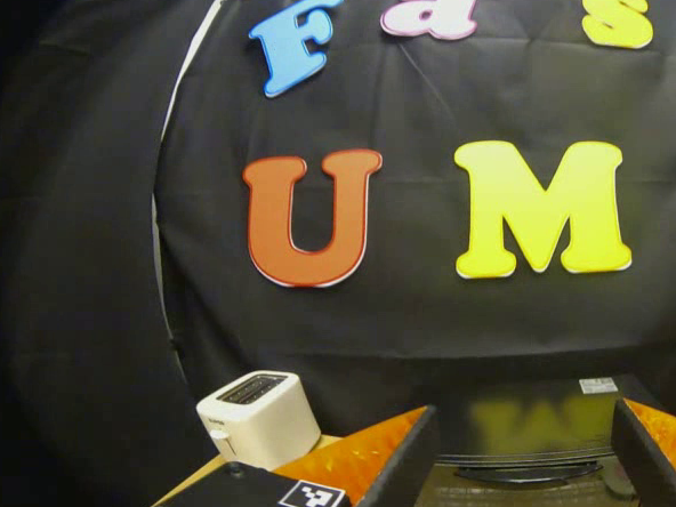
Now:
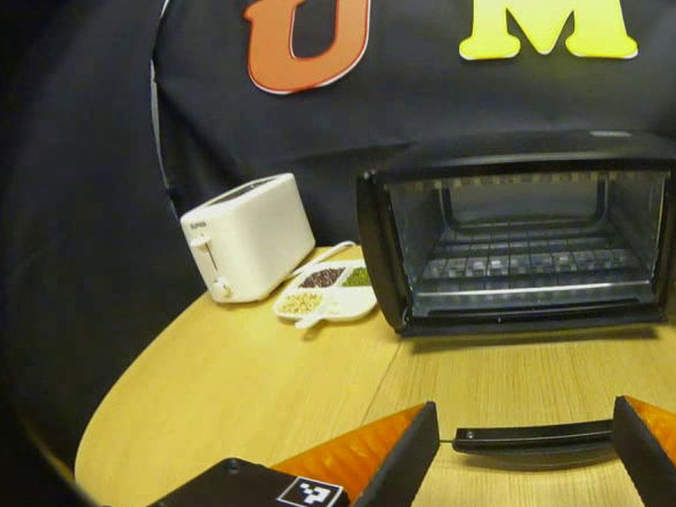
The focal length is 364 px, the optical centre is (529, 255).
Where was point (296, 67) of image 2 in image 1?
[296, 260]
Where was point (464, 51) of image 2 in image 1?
[461, 269]
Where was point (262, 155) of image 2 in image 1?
[266, 343]
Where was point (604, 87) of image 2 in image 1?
[598, 301]
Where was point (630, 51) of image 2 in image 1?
[624, 262]
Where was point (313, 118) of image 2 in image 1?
[315, 317]
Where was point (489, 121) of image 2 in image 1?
[485, 339]
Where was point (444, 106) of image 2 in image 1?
[442, 322]
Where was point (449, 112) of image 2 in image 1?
[447, 328]
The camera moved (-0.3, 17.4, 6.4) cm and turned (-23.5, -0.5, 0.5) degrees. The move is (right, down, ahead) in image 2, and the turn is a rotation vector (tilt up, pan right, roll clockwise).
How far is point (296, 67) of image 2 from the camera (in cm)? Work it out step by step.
Match in image 1: (296, 260)
Lens distortion: too large to triangulate
Estimated depth ≈ 50.3 cm
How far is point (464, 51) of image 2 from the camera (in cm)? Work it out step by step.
Match in image 1: (461, 269)
Lens distortion: too large to triangulate
Estimated depth ≈ 56.2 cm
